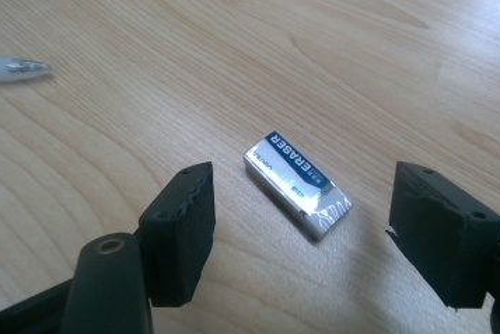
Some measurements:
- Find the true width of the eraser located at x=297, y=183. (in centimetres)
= 1.9
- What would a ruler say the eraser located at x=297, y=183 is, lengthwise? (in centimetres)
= 4.3
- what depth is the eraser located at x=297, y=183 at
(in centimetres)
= 11.5
